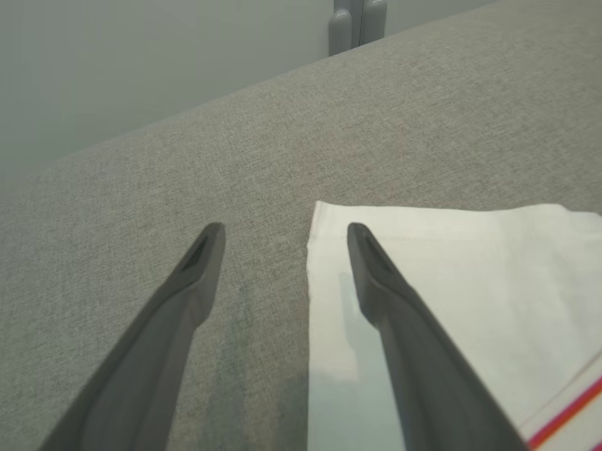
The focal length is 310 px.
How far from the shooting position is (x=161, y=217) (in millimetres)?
170

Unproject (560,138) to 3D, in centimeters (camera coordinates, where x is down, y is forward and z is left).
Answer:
(-4.8, 17.2, -14.2)

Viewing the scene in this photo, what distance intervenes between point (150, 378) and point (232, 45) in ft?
1.637

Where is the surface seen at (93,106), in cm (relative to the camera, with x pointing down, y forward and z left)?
(-18.2, 43.1, 31.5)

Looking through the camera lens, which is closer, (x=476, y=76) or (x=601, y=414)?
(x=601, y=414)

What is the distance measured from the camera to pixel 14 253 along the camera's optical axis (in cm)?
16.8

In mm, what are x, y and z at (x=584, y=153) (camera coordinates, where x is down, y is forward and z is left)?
(-38, 166, -150)

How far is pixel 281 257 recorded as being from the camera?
151mm

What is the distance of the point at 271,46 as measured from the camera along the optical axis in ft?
1.561

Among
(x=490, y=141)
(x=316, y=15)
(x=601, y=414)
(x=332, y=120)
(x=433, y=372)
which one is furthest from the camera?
(x=316, y=15)

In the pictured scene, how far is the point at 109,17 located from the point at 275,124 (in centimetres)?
33.4

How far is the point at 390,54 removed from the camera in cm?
23.2

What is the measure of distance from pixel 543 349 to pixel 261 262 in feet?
0.398

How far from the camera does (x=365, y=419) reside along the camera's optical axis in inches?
4.65

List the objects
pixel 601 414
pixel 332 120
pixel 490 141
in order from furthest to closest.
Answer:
pixel 332 120 → pixel 490 141 → pixel 601 414

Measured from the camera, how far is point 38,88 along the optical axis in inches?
14.92

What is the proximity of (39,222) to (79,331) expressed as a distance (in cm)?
8.7

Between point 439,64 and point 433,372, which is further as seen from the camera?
point 439,64

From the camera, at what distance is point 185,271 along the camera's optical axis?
3.23 inches

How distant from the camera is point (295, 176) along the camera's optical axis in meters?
0.176

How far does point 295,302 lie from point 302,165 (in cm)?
8.0

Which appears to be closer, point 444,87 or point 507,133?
point 507,133

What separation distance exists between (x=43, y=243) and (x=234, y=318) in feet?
0.434
